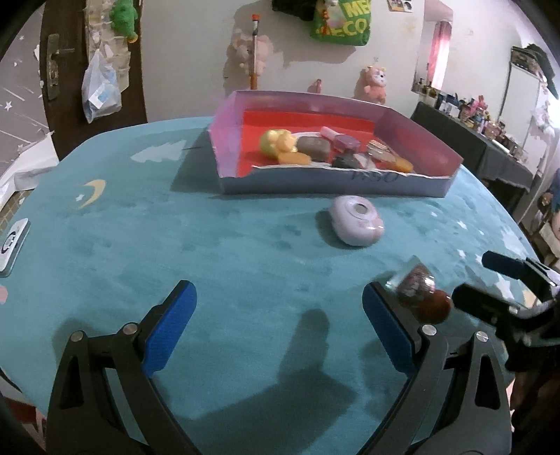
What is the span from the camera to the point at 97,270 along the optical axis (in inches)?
5.22

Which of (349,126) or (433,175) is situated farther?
(349,126)

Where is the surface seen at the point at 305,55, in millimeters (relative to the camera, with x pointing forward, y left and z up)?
(943, -153, 946)

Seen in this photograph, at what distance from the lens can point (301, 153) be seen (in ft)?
0.887

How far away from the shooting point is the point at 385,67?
3.203ft

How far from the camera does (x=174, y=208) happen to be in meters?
0.194

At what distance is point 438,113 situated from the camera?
0.963m

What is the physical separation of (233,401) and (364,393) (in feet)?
0.249

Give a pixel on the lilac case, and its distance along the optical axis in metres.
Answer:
[355, 223], 0.164 metres

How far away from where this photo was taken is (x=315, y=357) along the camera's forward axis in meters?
0.109

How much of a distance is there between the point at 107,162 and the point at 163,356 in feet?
1.127

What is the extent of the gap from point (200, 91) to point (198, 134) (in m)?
0.995

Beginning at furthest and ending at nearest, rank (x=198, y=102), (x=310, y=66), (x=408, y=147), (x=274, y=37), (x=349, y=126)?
(x=198, y=102), (x=310, y=66), (x=274, y=37), (x=349, y=126), (x=408, y=147)

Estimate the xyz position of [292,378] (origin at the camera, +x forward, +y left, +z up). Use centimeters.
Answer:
(10.0, -0.8, -8.8)

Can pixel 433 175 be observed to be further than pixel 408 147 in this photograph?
No

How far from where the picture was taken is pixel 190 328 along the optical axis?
11.6cm

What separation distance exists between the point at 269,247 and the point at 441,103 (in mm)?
1680

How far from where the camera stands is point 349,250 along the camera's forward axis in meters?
0.172
